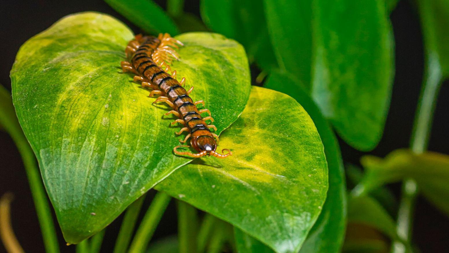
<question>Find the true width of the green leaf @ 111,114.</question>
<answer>3.3 in</answer>
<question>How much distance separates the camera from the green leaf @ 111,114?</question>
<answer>7.4 in</answer>
